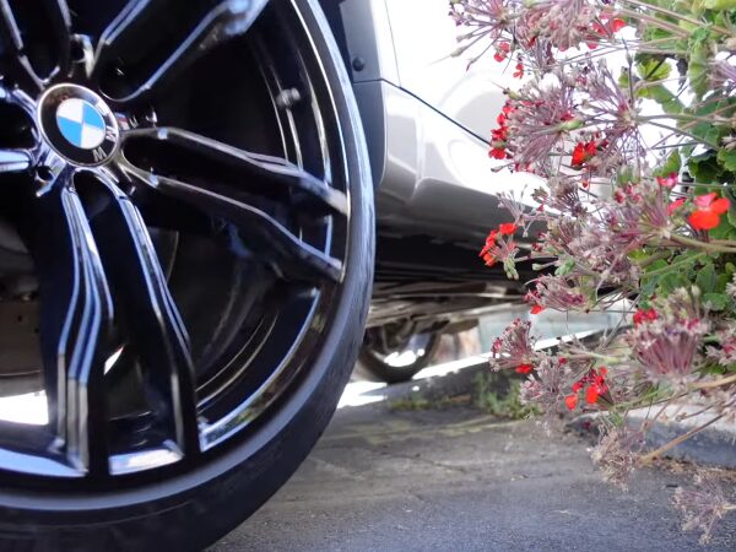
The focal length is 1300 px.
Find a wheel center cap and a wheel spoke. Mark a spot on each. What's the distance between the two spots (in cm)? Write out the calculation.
Wheel center cap: pixel (77, 124), depth ~ 102.0 cm
Wheel spoke: pixel (74, 330), depth ~ 98.9 cm
Offset across the image ~ 16.0 cm
Depth offset = 102.0 - 98.9 = 3.1 cm
Straight-line distance = sqrt(offset across the image**2 + depth offset**2) = sqrt(16.0**2 + 3.1**2) = 16.3 cm
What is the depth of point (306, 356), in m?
1.087
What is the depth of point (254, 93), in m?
1.170
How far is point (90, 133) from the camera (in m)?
1.029
